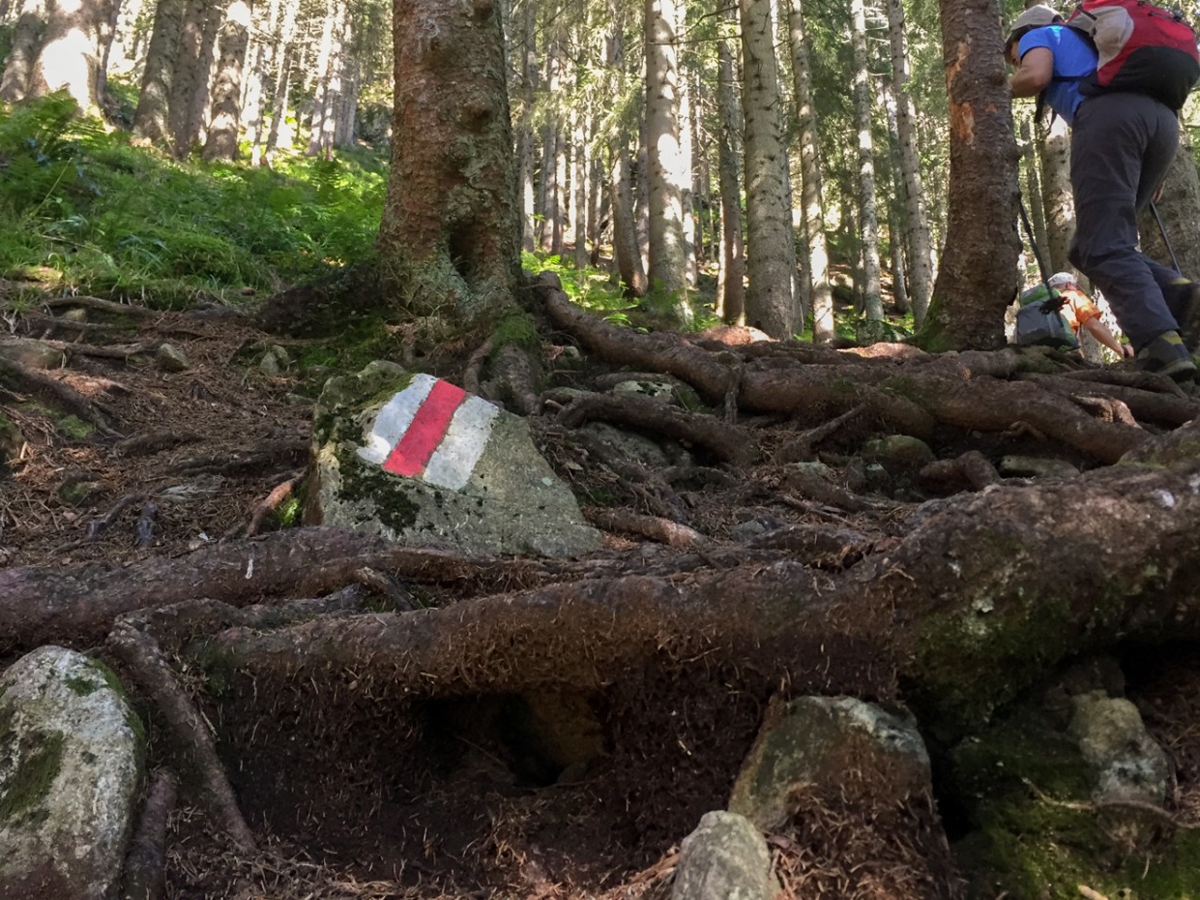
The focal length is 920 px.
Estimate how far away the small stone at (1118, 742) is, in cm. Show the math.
Endpoints: (1099, 692), (1142, 803)
Physical size ≈ 21.3 cm
Apparent size = √((1142 - 1099)² + (803 - 692)²) = 119 px
Depth = focal length · physical size / apparent size = 920 · 21.3 / 119 = 164.7 cm
